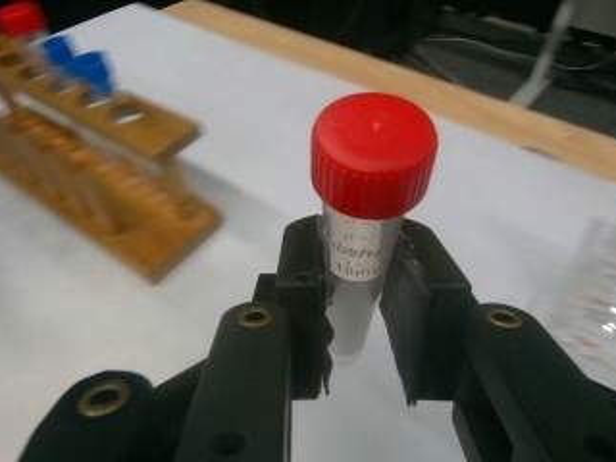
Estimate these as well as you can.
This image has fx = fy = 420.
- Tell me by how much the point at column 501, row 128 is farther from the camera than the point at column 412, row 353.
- Approx. 0.333 metres
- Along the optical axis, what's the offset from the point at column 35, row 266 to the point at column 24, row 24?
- Approx. -0.045 metres
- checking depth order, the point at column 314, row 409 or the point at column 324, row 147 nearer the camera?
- The point at column 324, row 147
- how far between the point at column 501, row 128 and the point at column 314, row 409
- Approx. 0.335 metres
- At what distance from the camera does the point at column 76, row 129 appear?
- Approx. 0.349 metres
